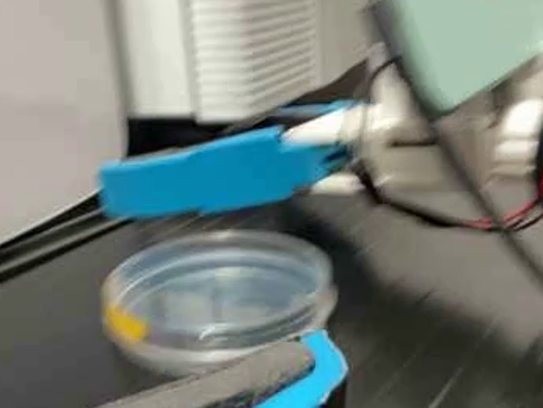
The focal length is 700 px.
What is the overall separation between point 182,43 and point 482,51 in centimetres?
27.7

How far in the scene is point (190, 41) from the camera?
0.50 metres

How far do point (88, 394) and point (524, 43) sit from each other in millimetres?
223

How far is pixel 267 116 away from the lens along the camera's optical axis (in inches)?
20.79

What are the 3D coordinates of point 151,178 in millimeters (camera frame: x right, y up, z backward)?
(-59, 13, -346)

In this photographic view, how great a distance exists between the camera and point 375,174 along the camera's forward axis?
0.33m

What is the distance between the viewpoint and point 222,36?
49.3cm

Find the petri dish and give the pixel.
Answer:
(217, 302)

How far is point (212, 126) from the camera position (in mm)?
522

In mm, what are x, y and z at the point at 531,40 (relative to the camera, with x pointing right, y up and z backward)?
(108, 68, -310)

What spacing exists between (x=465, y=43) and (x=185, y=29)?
0.28 meters

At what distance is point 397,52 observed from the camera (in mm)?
230

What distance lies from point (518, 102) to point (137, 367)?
19.4 centimetres

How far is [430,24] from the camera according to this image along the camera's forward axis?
241 millimetres

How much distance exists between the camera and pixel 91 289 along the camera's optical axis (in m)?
0.33
